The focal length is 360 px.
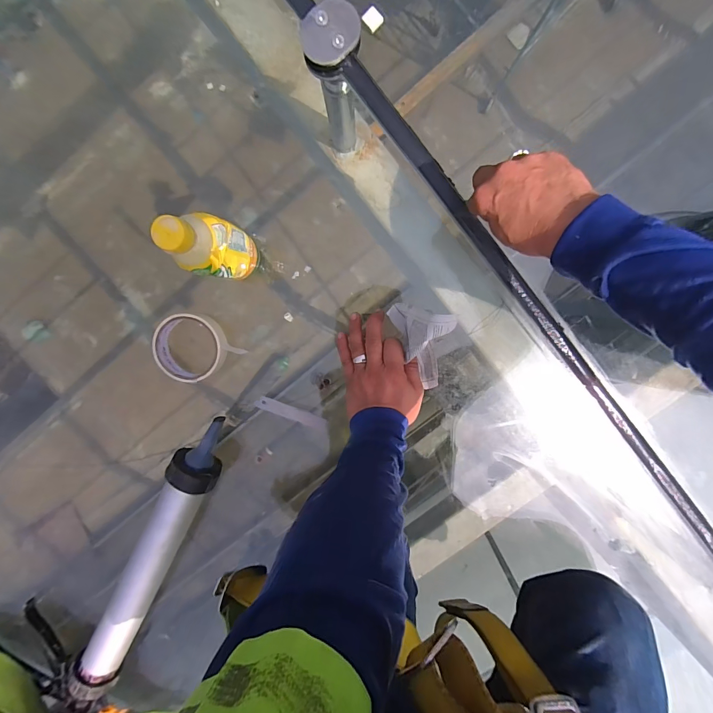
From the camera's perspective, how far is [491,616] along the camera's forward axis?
452mm

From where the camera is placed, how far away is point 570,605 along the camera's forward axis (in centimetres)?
43.9

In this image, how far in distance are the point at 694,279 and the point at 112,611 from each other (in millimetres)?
749

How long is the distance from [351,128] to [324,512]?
63.1 centimetres

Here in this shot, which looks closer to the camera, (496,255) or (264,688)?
(264,688)

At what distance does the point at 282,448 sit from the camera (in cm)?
141.5

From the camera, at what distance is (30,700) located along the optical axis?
0.553m

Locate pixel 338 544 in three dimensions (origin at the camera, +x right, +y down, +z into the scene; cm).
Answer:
(-1.4, 13.9, 26.6)

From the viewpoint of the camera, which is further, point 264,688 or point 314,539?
point 314,539

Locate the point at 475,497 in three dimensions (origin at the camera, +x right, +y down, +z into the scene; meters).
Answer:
(0.334, 0.396, 1.012)

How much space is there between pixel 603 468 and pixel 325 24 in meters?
1.060

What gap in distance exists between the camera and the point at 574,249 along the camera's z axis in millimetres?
279

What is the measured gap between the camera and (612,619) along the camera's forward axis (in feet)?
1.372

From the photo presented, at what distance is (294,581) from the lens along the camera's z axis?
0.229m

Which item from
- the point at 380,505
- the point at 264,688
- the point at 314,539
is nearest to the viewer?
the point at 264,688

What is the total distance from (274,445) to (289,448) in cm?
5.9

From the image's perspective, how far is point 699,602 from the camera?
0.864 meters

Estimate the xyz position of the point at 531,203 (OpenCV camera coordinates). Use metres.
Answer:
(0.148, -0.129, 0.305)

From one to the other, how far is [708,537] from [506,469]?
0.516m

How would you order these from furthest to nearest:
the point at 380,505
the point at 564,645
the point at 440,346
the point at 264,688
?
1. the point at 440,346
2. the point at 564,645
3. the point at 380,505
4. the point at 264,688

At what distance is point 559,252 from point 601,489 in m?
0.878

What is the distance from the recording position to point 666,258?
0.786 ft
